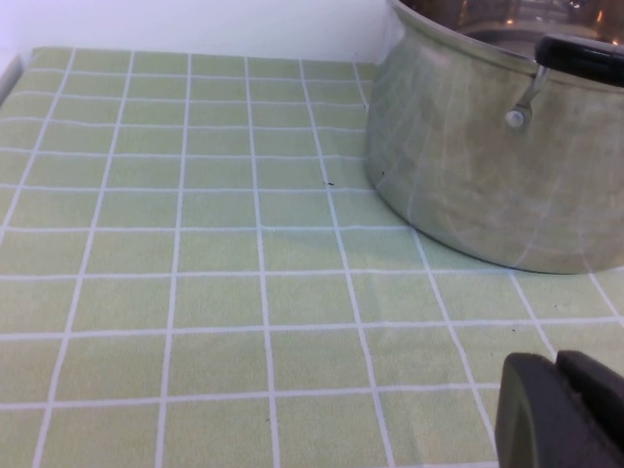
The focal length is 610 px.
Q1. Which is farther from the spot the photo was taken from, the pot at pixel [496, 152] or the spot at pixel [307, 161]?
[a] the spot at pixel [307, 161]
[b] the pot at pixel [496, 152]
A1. a

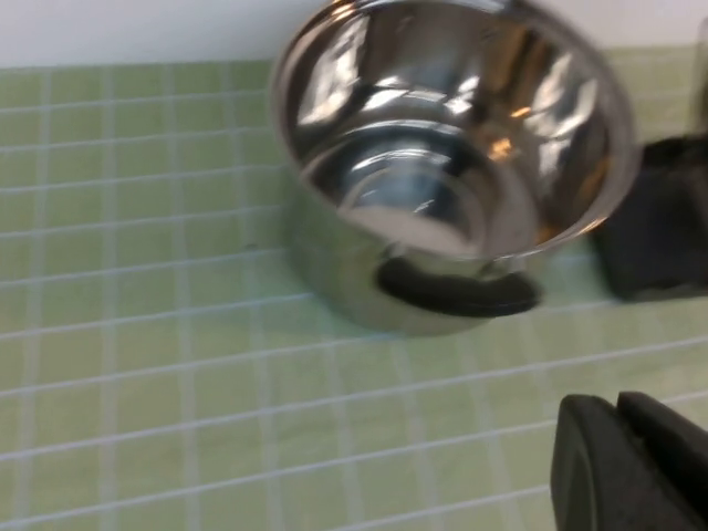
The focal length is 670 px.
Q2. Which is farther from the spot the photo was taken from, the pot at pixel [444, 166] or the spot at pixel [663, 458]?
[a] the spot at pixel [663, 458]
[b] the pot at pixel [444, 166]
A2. b

